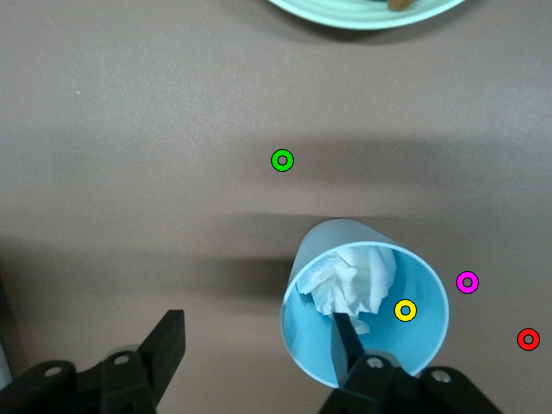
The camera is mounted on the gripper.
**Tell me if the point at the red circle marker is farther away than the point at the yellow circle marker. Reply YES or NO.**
YES.

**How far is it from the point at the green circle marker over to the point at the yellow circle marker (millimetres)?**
116 mm.

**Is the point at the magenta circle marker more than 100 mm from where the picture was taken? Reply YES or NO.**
YES.

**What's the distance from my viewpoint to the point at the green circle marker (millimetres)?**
218 mm.

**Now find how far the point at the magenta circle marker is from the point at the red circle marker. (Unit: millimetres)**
66 mm.

